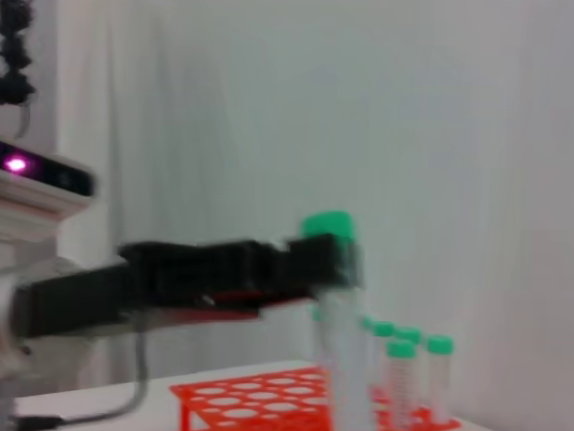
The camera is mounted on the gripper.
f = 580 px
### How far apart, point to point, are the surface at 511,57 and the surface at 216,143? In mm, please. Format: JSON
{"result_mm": 547}

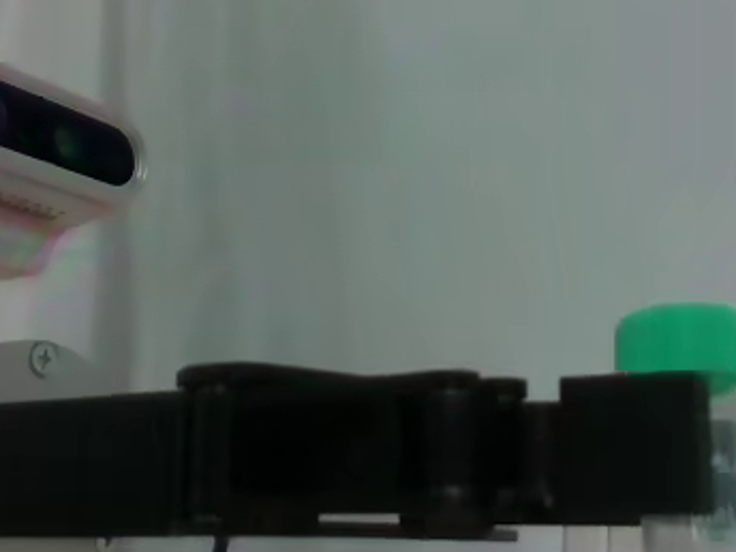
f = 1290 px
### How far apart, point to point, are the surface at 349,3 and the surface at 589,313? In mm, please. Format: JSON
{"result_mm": 355}

